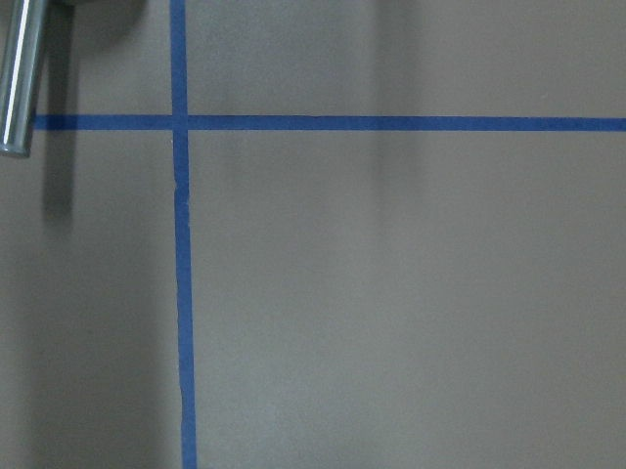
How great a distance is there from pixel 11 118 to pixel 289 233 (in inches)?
6.74

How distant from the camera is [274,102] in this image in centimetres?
30.7

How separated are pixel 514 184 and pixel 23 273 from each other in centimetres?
34.1

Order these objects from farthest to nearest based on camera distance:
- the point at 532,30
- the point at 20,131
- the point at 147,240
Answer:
the point at 532,30 → the point at 147,240 → the point at 20,131

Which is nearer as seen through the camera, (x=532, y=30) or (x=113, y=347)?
(x=113, y=347)

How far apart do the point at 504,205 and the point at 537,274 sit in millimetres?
57

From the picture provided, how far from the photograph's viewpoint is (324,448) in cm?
32.1

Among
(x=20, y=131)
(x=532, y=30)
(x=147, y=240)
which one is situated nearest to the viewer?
(x=20, y=131)

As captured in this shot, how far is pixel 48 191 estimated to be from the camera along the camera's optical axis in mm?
292

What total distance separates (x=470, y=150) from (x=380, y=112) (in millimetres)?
71

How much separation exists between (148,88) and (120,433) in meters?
0.231

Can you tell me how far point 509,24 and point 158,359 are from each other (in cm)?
33.9

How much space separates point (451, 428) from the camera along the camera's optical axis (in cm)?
33.1

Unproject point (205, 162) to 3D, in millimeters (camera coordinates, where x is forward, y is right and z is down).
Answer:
(303, -73, -47)

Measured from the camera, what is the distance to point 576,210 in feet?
1.101

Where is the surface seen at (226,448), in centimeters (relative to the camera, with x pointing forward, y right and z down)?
(31.3, -6.1, 15.0)

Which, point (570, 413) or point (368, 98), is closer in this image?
point (368, 98)

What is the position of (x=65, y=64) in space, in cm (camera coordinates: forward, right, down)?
(29.0, -16.0, -10.8)

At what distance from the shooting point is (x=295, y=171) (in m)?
0.310

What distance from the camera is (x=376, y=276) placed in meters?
0.320

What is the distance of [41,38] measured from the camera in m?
0.246

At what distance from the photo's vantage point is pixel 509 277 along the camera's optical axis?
1.088 feet

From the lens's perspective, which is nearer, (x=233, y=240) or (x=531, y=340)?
(x=233, y=240)
